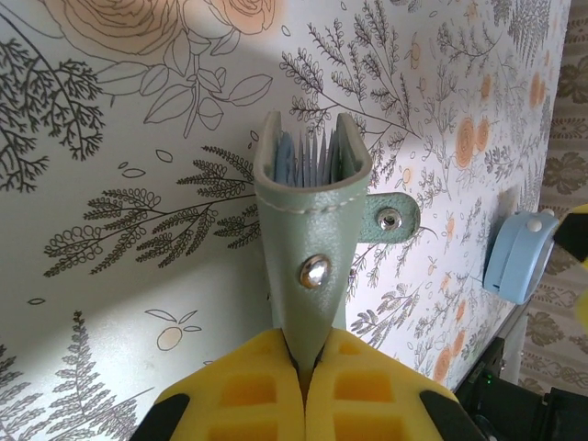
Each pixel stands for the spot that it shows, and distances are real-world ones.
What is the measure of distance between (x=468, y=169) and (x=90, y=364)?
11.38 inches

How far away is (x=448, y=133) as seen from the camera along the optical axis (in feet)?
0.827

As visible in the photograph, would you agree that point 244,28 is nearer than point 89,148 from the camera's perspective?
No

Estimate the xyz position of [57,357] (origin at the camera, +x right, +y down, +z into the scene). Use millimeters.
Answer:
(-62, 35, 92)

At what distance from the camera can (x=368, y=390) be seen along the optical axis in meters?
0.071

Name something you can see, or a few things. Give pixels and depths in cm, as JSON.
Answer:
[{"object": "card holder", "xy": [308, 230], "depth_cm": 6.1}]

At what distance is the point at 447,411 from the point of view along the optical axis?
57 millimetres

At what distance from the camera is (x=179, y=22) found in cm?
10.1

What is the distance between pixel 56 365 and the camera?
9.2cm

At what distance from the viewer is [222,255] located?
0.125 meters

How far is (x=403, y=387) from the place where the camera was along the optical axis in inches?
2.57

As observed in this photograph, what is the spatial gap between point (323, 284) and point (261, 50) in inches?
3.64

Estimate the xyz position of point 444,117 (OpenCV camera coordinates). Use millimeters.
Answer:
(99, -70, 241)

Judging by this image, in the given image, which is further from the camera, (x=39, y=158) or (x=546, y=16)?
(x=546, y=16)

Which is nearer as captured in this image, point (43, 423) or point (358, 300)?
point (43, 423)

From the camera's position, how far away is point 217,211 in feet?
0.396

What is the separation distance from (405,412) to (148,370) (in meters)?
0.085

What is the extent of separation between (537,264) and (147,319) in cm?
37.4
